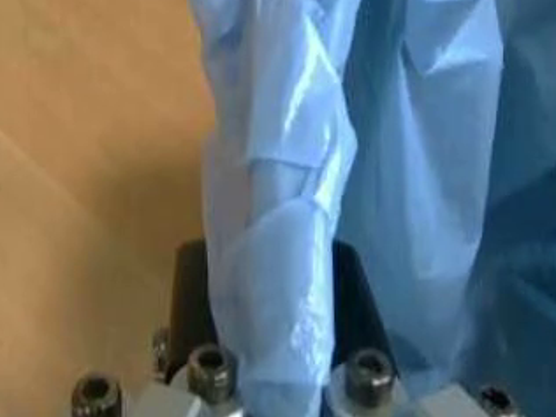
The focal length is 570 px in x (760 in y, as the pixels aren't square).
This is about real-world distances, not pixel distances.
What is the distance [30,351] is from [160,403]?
10.30 inches

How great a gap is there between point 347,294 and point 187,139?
0.26 meters

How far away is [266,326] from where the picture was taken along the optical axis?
0.306 ft

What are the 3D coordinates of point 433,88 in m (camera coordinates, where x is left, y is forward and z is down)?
(-0.039, 0.153, -0.023)

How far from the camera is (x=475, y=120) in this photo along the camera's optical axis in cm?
16.3

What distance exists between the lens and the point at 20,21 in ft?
1.18

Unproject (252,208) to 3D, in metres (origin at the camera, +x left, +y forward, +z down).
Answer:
(0.005, 0.098, 0.000)

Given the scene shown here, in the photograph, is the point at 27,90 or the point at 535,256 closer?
the point at 535,256

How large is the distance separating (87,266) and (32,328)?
0.04 metres

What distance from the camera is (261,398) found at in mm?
93

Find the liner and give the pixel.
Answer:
[287, 278]

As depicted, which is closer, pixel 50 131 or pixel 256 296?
pixel 256 296

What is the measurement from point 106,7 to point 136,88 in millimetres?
50

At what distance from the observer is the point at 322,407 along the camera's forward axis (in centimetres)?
9.4

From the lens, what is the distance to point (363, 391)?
0.09 metres

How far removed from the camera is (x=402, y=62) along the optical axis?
5.70 inches

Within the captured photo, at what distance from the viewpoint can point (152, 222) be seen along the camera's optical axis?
1.119ft

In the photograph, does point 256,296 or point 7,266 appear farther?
point 7,266
